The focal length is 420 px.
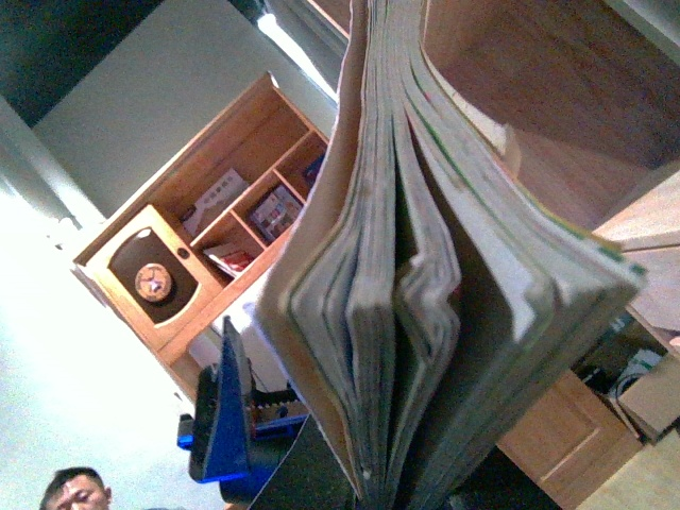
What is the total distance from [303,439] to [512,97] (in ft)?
2.20

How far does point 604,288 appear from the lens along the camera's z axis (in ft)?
0.18

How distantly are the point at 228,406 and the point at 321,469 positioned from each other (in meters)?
0.20

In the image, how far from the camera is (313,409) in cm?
6.8

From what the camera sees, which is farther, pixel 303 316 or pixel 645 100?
pixel 645 100

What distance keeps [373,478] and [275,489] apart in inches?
0.63

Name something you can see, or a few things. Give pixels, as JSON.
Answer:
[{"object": "thick book", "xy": [424, 266]}]

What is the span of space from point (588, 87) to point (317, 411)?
696 millimetres

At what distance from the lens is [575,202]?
23.91 inches

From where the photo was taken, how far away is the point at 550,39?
1.993ft

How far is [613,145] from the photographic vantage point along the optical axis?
0.59 m

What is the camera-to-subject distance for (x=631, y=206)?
553 mm

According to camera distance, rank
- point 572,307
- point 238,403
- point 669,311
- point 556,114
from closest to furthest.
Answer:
point 572,307 < point 238,403 < point 669,311 < point 556,114

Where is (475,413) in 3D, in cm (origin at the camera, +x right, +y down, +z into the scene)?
(2.0, 2.3, 6.3)

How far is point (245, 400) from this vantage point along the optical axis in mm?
252

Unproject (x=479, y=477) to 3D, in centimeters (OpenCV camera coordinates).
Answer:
(2.1, 3.2, 6.2)

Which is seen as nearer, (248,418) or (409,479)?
(409,479)

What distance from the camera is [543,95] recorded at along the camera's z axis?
0.61m
